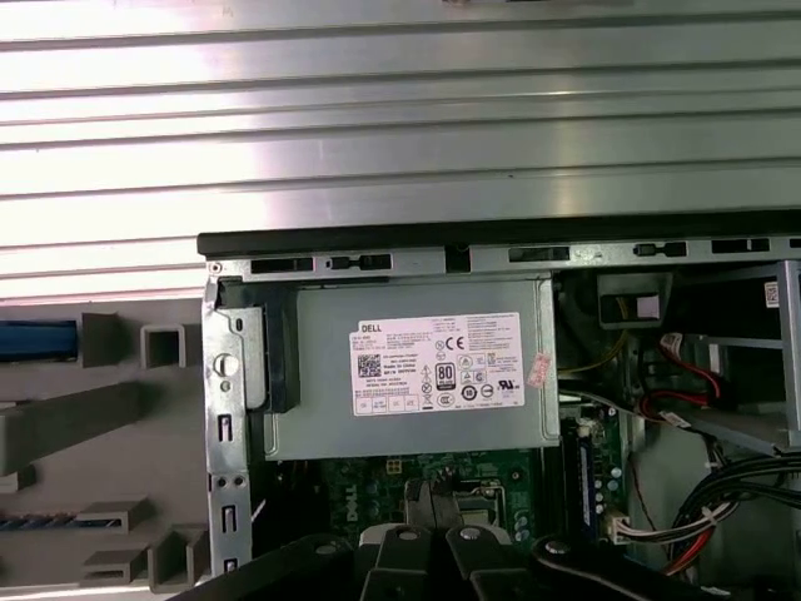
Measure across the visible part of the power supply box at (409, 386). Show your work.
True size: about 7.5 cm
Edges: (405, 284), (413, 452)
Size in the image = sqrt((413 - 405)^2 + (452 - 284)^2) = 168 px
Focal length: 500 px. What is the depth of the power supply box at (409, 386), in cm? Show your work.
Depth = focal length * true size / size in the image = 500 * 7.5 / 168 = 22.3 cm
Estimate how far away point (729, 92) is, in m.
0.390
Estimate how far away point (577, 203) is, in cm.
38.6
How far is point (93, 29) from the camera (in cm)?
38.1
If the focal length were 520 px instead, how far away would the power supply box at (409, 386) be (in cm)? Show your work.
Depth = focal length * true size / size in the image = 520 * 7.5 / 168 = 23.2 cm
